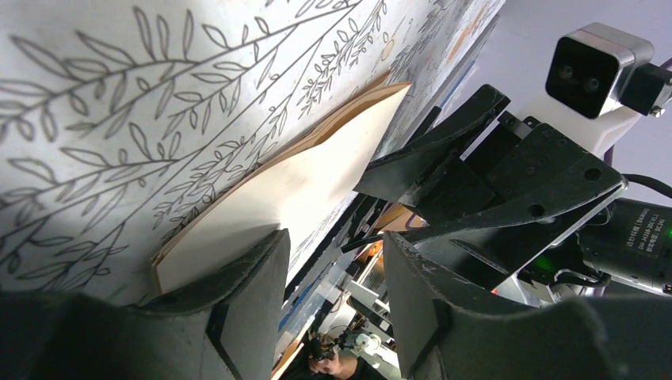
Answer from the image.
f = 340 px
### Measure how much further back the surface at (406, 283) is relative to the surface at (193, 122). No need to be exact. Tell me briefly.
Looks like 32mm.

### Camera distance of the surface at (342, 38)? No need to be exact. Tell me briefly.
The camera is 97mm from the surface at (342, 38).

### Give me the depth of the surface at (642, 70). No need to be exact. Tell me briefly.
It's about 181mm away.

